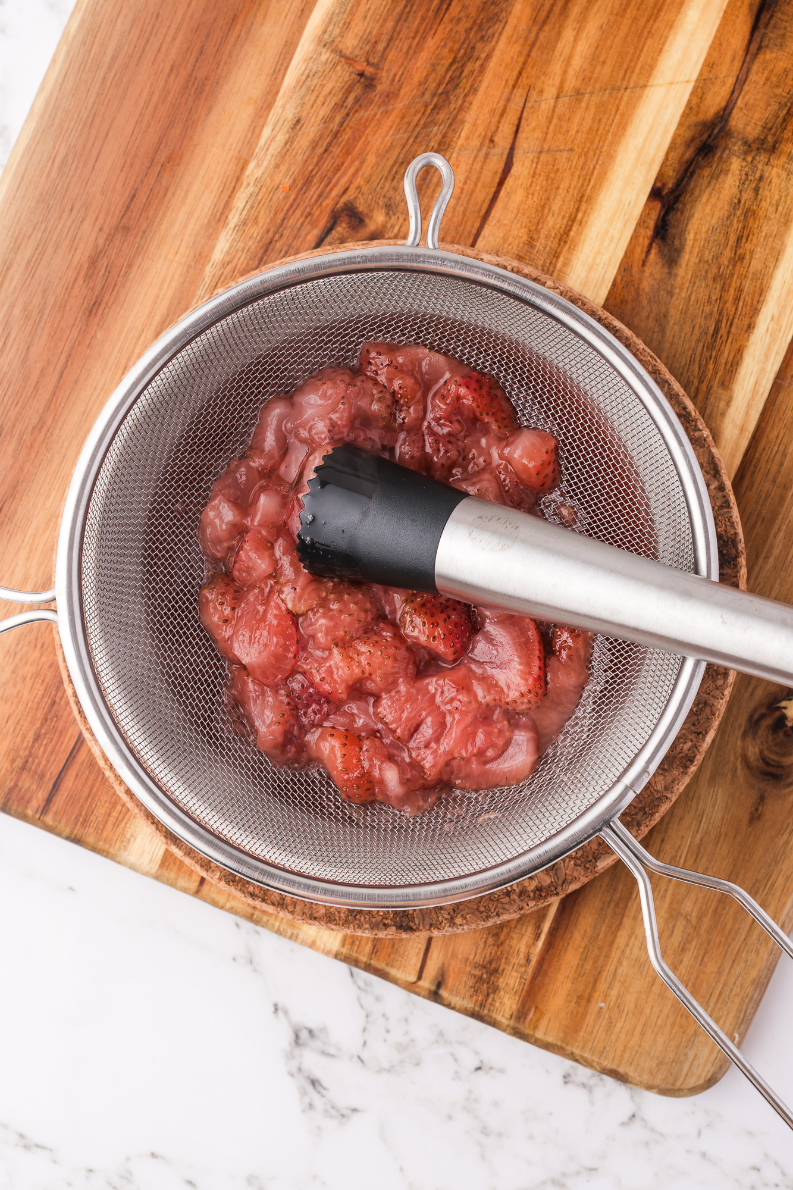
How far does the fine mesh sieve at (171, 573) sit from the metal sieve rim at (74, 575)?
4.2 cm

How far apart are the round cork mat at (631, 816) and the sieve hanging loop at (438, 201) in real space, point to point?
19.2 cm

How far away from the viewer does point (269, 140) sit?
36.4 cm

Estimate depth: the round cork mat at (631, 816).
32.9 cm

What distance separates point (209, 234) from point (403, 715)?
17.5 cm

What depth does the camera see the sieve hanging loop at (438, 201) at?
31.2 cm

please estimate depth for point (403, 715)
33.2 cm

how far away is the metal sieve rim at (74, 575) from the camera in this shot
31.7 cm

